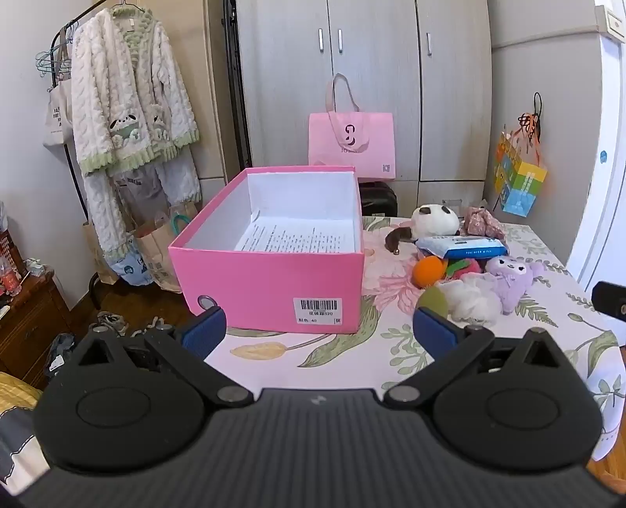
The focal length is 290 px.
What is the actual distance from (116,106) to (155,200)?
26.62 inches

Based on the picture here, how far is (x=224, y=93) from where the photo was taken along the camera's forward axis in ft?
3.814

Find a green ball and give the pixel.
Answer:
(433,303)

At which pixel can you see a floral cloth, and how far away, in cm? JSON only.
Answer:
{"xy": [483, 221], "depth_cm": 39.8}

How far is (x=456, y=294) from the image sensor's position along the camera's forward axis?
300 millimetres

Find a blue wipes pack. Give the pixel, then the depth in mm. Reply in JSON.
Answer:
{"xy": [461, 245], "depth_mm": 351}

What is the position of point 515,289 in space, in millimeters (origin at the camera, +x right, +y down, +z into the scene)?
(254, 61, 308)

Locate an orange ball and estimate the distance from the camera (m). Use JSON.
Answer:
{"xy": [428, 271], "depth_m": 0.353}

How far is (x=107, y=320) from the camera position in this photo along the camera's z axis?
1.111m

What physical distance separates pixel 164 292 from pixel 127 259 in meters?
0.333

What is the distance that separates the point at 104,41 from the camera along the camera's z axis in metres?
0.587

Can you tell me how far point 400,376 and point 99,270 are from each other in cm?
151.2

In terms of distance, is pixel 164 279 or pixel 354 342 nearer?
pixel 354 342

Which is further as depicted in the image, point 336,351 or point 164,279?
point 164,279

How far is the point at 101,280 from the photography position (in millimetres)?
1221

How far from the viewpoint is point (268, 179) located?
0.519m

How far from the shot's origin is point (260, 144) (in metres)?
1.105

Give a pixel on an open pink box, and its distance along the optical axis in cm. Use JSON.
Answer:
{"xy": [274, 282], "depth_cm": 28.0}

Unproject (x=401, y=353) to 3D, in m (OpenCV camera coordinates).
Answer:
(0.089, 0.118, 0.282)

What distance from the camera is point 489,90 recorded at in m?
0.959

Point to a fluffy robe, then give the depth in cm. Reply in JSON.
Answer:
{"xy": [125, 97], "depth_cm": 73.3}

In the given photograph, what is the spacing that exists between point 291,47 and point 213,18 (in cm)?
46.0

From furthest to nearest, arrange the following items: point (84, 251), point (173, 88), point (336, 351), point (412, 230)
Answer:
1. point (84, 251)
2. point (173, 88)
3. point (412, 230)
4. point (336, 351)
